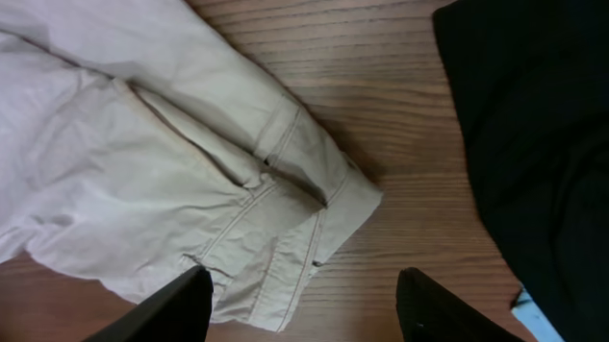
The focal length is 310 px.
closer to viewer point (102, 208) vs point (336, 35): Point (336, 35)
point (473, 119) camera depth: 254 millimetres
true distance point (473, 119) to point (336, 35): 131 millimetres
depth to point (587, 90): 225 millimetres
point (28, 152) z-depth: 307 millimetres
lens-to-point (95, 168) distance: 291 millimetres
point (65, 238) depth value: 323 millimetres
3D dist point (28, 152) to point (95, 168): 82 millimetres
